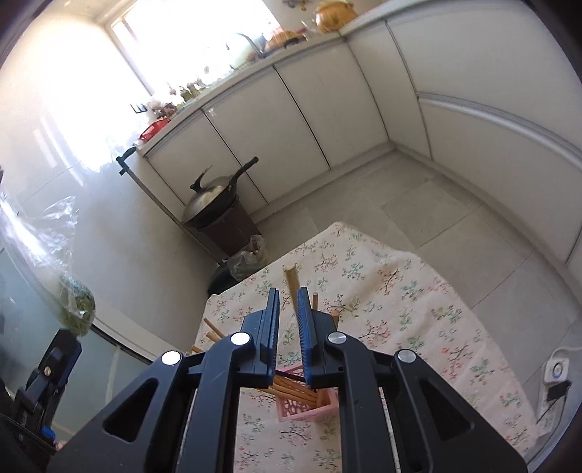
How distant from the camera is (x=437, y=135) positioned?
2.208 feet

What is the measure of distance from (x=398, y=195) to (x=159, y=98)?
1714 mm

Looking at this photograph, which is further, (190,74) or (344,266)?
(190,74)

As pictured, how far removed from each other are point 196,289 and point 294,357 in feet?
2.35

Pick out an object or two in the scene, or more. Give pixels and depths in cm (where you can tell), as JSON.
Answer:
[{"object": "wooden chopstick", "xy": [291, 279]}, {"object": "power strip", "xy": [554, 374]}, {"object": "cloth-covered table", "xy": [418, 309], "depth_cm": 32.0}, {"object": "holder", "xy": [309, 403], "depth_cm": 24.5}]

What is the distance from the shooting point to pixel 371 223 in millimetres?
895

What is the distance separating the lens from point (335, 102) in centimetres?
97.1

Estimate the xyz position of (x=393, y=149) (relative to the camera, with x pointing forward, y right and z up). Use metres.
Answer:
(1.169, 0.641, 0.550)

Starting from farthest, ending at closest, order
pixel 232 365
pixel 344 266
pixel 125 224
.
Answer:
pixel 125 224
pixel 344 266
pixel 232 365

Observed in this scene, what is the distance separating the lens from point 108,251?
1.855 ft

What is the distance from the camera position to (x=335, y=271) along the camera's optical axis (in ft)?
1.53

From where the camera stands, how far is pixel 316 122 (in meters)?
1.03

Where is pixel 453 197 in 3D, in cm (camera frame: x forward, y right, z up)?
(73.6, 69.4, 18.2)

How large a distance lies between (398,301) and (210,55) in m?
1.83

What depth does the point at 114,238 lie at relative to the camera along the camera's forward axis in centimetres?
61.0

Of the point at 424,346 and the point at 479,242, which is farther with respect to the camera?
the point at 479,242

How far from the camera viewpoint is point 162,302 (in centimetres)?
71.2

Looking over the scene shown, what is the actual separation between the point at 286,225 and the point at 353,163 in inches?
21.02
